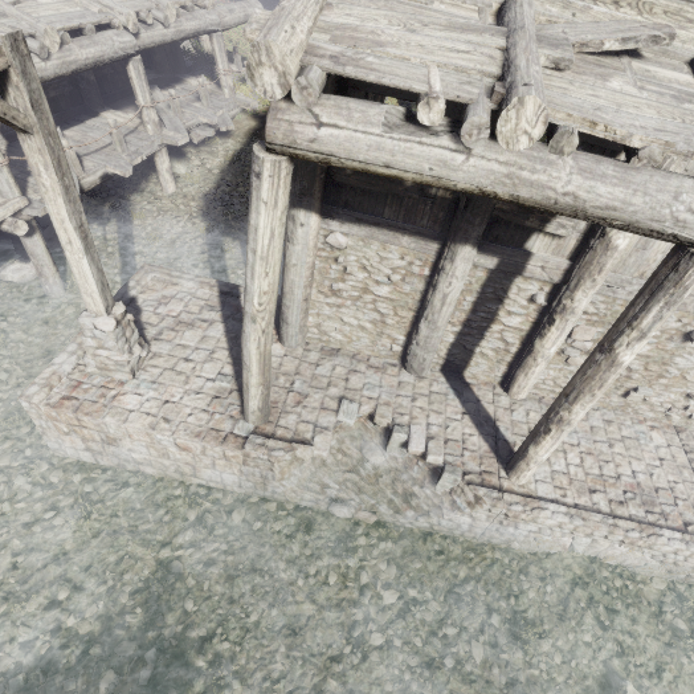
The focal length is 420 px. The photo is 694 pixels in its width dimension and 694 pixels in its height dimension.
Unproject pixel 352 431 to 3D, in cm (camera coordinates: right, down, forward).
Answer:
(14, 170, 835)

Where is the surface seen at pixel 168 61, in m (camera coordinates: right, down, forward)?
(-6.06, -9.74, 15.49)

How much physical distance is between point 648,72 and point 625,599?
7895 mm

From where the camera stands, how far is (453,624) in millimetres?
6489

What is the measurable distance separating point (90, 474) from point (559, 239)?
9.02 meters

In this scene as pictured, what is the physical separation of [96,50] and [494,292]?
10476 millimetres

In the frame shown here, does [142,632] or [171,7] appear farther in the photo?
[171,7]

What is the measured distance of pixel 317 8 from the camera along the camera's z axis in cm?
430

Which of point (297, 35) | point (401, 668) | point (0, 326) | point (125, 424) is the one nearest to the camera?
point (297, 35)

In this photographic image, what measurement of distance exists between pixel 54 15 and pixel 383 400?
10.9 m

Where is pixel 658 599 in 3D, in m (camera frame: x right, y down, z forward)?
(5.51, 4.46, 6.96)

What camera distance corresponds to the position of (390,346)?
28.3 feet

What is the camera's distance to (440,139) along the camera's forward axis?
393 cm

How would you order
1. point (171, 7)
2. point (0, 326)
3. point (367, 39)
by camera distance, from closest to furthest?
1. point (367, 39)
2. point (0, 326)
3. point (171, 7)

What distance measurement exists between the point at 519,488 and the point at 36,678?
764 cm

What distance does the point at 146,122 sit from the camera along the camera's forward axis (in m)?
12.3

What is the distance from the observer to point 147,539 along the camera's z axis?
712 cm

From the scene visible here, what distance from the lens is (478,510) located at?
681 cm

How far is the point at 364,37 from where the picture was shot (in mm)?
4175

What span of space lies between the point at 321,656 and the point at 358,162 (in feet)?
22.0

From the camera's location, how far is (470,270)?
7121mm

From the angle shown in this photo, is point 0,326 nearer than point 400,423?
No
